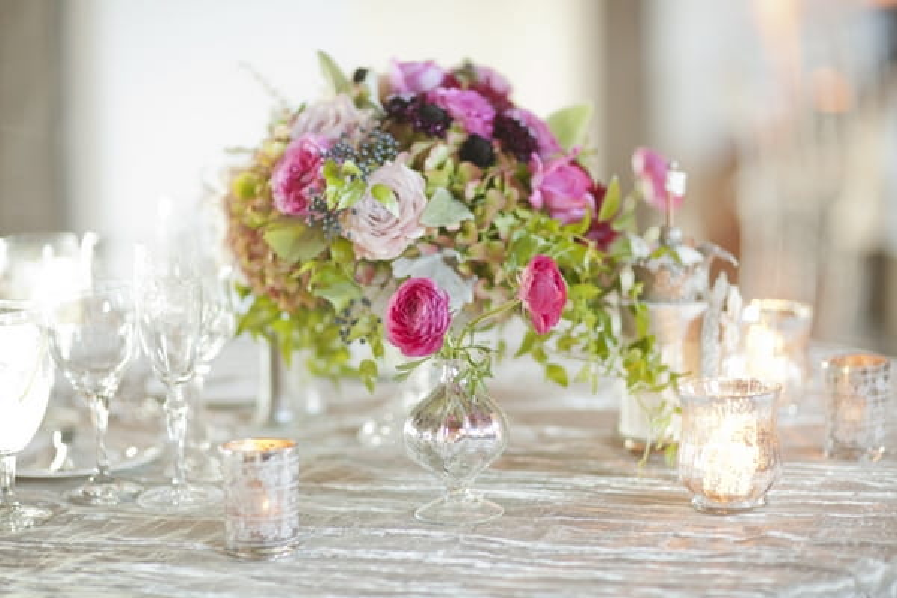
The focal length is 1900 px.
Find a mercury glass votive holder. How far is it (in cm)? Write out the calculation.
Pixel: (728, 443)
Opposite edges: (727, 378), (728, 512)
Size in pixels = sqrt((728 - 727)^2 + (512 - 378)^2) = 134 px
Physical size: about 9.9 cm
Depth = focal length * physical size / size in pixels = 1900 * 9.9 / 134 = 140.4 cm
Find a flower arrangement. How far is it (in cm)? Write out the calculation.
Pixel: (429, 222)
Opposite edges: (229, 189), (627, 257)
Size in pixels = sqrt((627 - 229)^2 + (257 - 189)^2) = 404 px
Physical size: about 33.0 cm
Depth = focal length * physical size / size in pixels = 1900 * 33.0 / 404 = 155.2 cm
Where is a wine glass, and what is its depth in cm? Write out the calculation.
Pixel: (171, 359)
Opposite edges: (165, 251), (183, 509)
Size in pixels = sqrt((183 - 165)^2 + (509 - 251)^2) = 259 px
Physical size: about 20.1 cm
Depth = focal length * physical size / size in pixels = 1900 * 20.1 / 259 = 147.5 cm
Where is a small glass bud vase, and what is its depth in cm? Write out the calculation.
Pixel: (456, 446)
Opposite edges: (453, 361), (459, 523)
Size in pixels = sqrt((459 - 453)^2 + (523 - 361)^2) = 162 px
Physical size: about 12.3 cm
Depth = focal length * physical size / size in pixels = 1900 * 12.3 / 162 = 144.3 cm
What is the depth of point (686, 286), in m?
1.581
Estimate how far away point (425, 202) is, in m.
1.493
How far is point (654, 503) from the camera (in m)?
1.450
